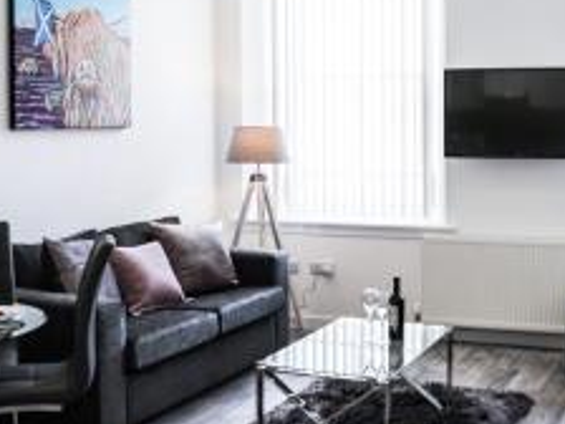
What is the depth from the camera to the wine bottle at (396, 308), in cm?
463.7
